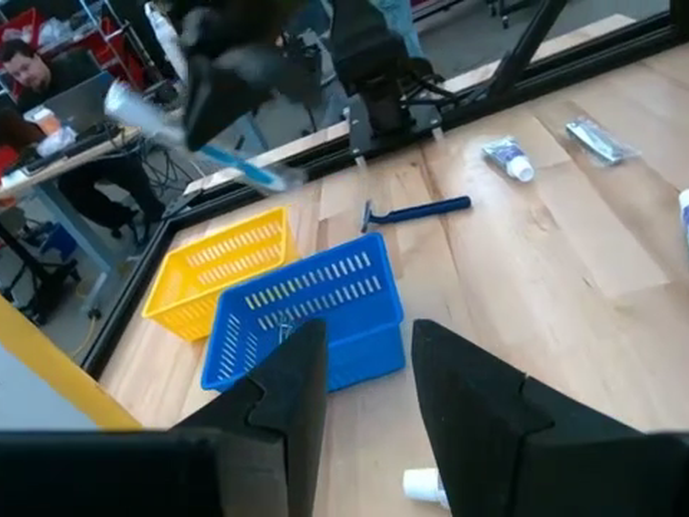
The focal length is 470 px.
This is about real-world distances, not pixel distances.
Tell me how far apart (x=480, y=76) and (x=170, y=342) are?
1.882ft

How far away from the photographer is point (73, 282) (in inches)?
120.66

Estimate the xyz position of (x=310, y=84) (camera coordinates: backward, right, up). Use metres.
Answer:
(-0.291, -0.021, 0.109)

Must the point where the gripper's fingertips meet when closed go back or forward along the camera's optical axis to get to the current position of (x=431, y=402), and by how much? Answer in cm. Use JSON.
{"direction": "back", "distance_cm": 1.8}

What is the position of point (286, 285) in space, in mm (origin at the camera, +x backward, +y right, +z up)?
(-407, -51, -23)

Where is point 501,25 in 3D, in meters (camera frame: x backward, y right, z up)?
(-3.541, 1.183, 1.759)

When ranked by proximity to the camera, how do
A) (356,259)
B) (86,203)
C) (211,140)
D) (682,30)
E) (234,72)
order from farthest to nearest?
(86,203) → (682,30) → (356,259) → (211,140) → (234,72)

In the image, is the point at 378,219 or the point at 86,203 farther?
the point at 86,203

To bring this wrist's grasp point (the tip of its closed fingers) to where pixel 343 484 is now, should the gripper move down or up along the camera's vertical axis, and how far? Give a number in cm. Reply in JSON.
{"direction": "down", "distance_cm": 12.2}

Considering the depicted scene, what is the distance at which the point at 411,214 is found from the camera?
0.488m

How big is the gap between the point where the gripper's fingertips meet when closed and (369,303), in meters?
0.300

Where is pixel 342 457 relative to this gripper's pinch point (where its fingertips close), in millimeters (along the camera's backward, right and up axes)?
(-196, -8, -112)

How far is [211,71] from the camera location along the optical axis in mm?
321

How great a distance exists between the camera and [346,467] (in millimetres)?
299

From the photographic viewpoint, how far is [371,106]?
615mm

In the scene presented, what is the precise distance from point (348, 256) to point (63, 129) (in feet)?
8.015

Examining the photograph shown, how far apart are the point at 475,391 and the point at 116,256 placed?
3235 mm

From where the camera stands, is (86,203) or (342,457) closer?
(342,457)

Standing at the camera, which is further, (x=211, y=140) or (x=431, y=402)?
(x=211, y=140)

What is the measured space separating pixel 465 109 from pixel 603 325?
38.2 cm

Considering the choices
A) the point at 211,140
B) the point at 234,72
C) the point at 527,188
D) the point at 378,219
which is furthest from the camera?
the point at 378,219

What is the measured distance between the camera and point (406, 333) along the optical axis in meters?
0.367

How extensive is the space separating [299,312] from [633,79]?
0.465 meters

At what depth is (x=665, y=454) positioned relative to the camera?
0.037 meters

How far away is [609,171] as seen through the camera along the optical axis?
0.428 meters

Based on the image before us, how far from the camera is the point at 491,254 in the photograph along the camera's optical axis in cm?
40.1

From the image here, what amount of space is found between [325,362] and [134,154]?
2412 mm
